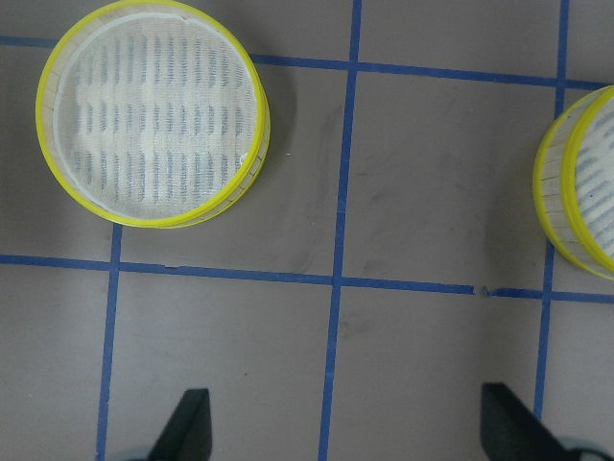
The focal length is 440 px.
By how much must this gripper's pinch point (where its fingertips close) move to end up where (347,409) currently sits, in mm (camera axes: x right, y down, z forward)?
(28, 141, 331)

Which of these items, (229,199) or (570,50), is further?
(570,50)

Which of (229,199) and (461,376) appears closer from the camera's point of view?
(229,199)

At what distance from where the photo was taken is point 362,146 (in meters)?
0.491

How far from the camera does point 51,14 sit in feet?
1.572

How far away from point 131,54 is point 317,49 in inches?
7.65

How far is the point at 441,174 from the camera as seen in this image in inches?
19.45

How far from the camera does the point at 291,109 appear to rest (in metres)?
0.488

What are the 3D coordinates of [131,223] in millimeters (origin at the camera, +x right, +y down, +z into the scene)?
(-172, -4, 421)

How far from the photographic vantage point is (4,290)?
1.575 feet

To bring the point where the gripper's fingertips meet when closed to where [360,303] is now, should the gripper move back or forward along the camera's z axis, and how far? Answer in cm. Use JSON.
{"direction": "forward", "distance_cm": 33.2}

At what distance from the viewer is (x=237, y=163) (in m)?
0.459

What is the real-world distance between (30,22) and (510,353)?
2.111ft

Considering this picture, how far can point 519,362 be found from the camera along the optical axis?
49.7 centimetres

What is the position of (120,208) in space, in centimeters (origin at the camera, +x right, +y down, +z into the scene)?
(-19.6, -1.9, 45.1)

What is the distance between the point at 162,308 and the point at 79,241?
0.382ft

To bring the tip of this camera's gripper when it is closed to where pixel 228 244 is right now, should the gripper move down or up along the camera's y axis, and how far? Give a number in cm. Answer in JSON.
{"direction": "up", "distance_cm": 4.2}

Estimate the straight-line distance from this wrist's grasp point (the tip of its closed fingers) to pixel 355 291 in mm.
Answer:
334

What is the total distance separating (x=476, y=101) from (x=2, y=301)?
566 millimetres

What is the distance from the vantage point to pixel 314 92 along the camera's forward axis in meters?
0.489

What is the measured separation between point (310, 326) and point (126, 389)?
0.213 metres

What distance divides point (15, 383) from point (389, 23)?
56.9 cm

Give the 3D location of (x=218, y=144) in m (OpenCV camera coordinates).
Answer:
(-0.098, -0.086, 0.460)

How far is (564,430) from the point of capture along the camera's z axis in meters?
0.498

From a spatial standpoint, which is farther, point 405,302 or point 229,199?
point 405,302
